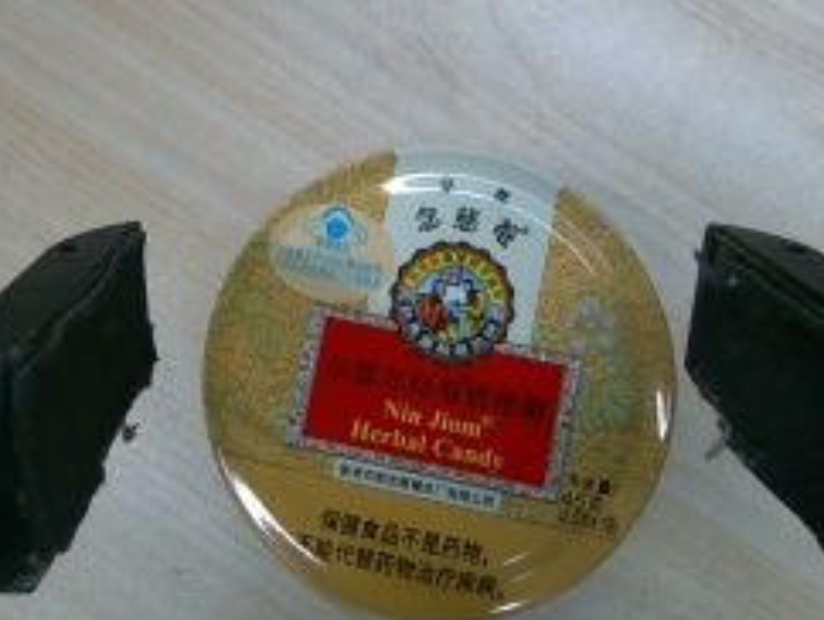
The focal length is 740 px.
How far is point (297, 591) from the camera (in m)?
0.129
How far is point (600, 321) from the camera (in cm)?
10.8
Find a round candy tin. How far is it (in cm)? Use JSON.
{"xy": [440, 369], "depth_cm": 10.9}
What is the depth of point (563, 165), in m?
0.134
